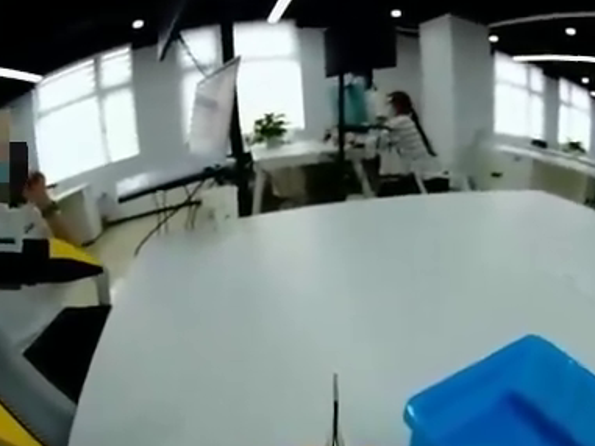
Q: What's the z-distance of pixel x=186, y=337 from the camera? Use a full sentence.
A: In this image, the depth of pixel x=186, y=337 is roughly 30.0 cm.
Q: How far from the camera would you say pixel x=350, y=178 is? Use a full sentence.
A: Pixel x=350, y=178 is at a depth of 233.9 cm.
Q: Need depth of pixel x=388, y=379 from the camera. Use a full sentence.
A: The z-distance from the camera to pixel x=388, y=379 is 22.2 cm.
Q: Which is farther out, pixel x=422, y=180 or pixel x=230, y=289? Use a full sentence.
A: Depth comparison of pixel x=422, y=180 and pixel x=230, y=289: the farther is pixel x=422, y=180.
Q: From the camera, how far is pixel x=531, y=134? Use a full sentence.
A: The depth of pixel x=531, y=134 is 456.8 cm.
Q: 21 cm — is pixel x=408, y=337 closer than that to the camera?
A: No.
Q: Report the point-to-point distance between pixel x=230, y=289 and pixel x=186, y=337. Use a full sentence.
A: The real-world distance between pixel x=230, y=289 and pixel x=186, y=337 is approximately 9.9 cm.
